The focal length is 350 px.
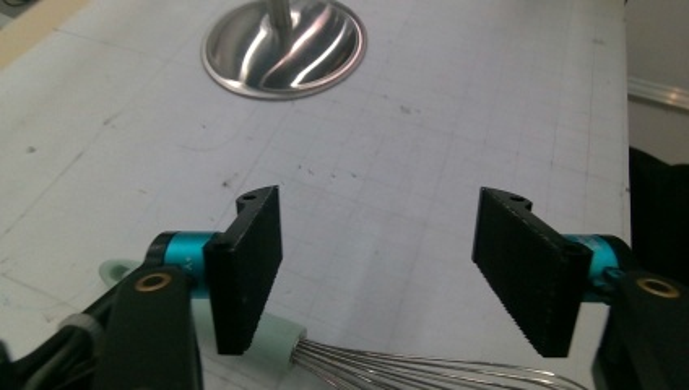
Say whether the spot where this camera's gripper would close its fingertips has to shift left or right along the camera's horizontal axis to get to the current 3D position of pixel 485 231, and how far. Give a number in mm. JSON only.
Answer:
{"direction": "right", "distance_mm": 36}

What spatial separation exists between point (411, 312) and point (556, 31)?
297 millimetres

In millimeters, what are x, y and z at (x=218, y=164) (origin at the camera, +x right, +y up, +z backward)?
(-90, 22, -251)

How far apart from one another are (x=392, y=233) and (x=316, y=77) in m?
0.147

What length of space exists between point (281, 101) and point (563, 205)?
8.54 inches

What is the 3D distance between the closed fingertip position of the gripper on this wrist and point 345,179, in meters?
0.132

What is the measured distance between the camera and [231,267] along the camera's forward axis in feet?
0.255

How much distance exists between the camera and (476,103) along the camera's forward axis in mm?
279

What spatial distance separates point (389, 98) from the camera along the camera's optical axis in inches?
11.15

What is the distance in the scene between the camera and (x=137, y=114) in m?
0.277

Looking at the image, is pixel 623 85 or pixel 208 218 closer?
pixel 208 218

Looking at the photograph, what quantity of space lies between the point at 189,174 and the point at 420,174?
162 millimetres

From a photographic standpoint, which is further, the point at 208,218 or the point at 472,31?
the point at 472,31

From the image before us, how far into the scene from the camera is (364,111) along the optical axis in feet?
0.905

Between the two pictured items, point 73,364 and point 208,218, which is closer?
point 73,364

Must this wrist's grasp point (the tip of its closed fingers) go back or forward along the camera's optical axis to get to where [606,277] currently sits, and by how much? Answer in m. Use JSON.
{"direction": "back", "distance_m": 0.038}

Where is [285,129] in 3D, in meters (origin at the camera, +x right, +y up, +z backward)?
(-0.045, 0.050, -0.268)

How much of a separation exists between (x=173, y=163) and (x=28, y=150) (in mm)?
112

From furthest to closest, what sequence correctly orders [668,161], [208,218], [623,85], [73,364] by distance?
[668,161] > [623,85] > [208,218] > [73,364]

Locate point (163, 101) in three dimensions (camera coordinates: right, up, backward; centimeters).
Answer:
(-14.7, 7.6, -28.4)

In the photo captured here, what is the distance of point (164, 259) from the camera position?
0.270ft

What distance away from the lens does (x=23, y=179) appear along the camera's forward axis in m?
0.246

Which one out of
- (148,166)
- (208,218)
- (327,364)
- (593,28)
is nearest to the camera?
(327,364)

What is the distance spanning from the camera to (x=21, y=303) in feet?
0.666

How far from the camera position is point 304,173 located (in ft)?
0.810

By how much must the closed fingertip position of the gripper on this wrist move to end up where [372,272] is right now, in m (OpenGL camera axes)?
(0.007, -0.038, -0.097)

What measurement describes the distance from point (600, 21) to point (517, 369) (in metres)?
0.331
